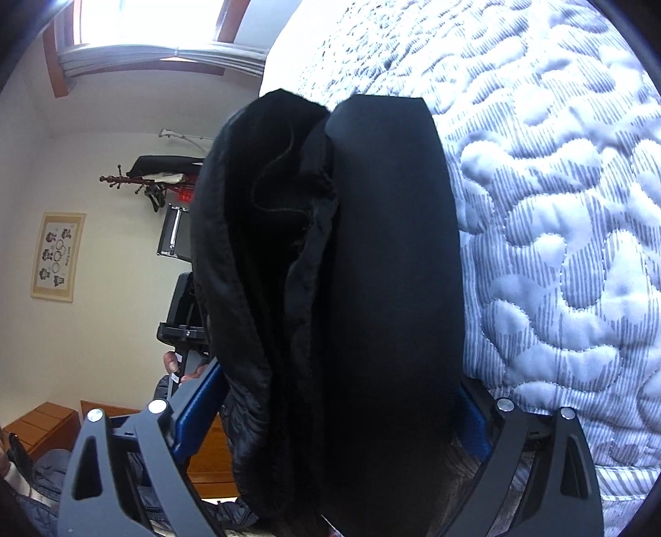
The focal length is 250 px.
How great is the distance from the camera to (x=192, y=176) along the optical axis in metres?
1.849

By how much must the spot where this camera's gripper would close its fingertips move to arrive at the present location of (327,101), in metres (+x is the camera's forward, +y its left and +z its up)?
(0.126, 0.005, 0.257)

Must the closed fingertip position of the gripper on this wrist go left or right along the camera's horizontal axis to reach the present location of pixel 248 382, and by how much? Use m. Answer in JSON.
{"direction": "left", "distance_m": 0.029}

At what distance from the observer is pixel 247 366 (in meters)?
0.078

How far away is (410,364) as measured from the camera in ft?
0.263

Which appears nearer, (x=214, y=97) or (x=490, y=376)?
(x=490, y=376)

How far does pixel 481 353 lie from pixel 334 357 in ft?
0.194

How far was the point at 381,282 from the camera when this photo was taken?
0.084m

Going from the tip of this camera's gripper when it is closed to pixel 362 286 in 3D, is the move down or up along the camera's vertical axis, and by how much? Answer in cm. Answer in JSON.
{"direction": "up", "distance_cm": 3.5}

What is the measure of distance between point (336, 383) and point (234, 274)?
0.051 metres

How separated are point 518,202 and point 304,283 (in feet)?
0.272

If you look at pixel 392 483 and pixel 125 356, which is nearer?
pixel 392 483

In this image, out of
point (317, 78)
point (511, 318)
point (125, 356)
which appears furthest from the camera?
point (125, 356)

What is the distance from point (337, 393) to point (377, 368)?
0.018m

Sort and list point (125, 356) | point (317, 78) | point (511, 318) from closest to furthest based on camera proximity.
1. point (511, 318)
2. point (317, 78)
3. point (125, 356)

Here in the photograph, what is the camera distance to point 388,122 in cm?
9.1

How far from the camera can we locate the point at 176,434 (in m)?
0.058

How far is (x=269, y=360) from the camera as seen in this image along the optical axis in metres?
0.080

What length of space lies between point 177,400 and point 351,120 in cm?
13.2

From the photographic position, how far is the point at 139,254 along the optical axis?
1.886 metres

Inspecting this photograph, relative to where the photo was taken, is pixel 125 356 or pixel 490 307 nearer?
pixel 490 307

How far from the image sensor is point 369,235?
0.086 meters

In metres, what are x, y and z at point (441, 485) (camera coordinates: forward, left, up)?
(0.084, -0.053, -0.098)

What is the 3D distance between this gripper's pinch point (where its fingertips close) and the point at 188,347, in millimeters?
277

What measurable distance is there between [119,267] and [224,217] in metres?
2.591

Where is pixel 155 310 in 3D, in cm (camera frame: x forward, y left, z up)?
(197.0, 164.9, -27.4)

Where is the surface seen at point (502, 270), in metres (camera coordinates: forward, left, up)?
(0.078, -0.063, 0.004)
